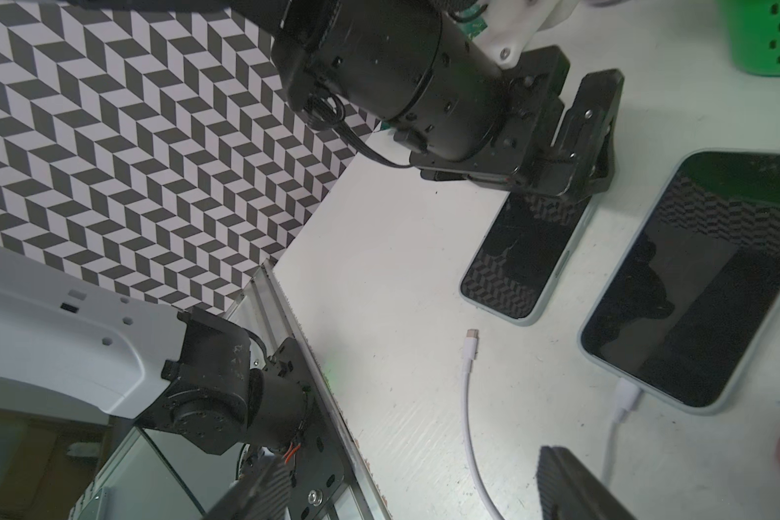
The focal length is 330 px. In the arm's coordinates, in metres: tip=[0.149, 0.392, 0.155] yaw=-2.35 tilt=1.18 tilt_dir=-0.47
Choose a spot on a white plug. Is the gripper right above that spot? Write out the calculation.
White plug: pixel (623, 396)
Spot straight below the gripper: (538, 495)
Offset right in the picture ≈ 0.059 m
Offset up in the picture ≈ 0.044 m
Picture right, in the arm's axes = (cos(yaw), sin(yaw)) = (cos(-2.35), sin(-2.35)) = (-0.703, -0.711)
Picture up, in the arm's axes = (-sin(yaw), cos(yaw)) = (0.711, -0.703)
Move = offset right · picture right + offset up · picture up = 0.059 · (-0.703, -0.711) + 0.044 · (0.711, -0.703) = (-0.010, -0.073) m
Target = tip + move = (0.149, 0.392) + (-0.010, -0.073) = (0.139, 0.319) m
Distance to move = √((-0.010)² + (-0.073)²) = 0.074 m
Lined up (within 0.02 m)? 0.074 ≥ 0.02, so no
